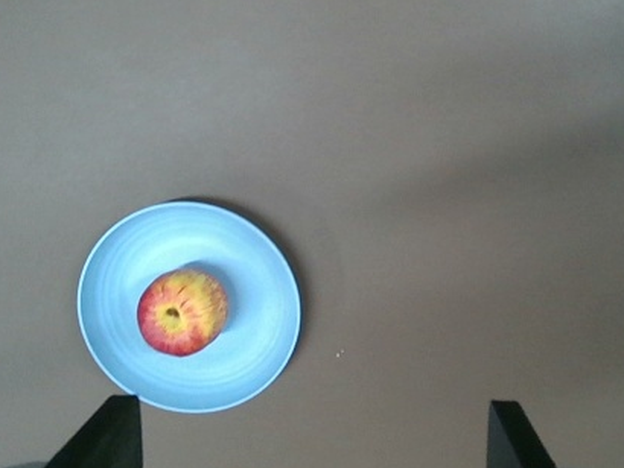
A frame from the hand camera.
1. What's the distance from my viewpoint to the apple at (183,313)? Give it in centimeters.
49.6 centimetres from the camera.
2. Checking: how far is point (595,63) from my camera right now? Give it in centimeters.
I'd estimate 48.7 centimetres.
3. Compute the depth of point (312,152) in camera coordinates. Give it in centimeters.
It's roughly 52.2 centimetres from the lens.
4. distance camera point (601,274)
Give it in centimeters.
Somewhere near 52.9 centimetres.
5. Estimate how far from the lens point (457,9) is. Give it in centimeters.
Around 48.5 centimetres.
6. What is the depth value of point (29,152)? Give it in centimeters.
54.0 centimetres.
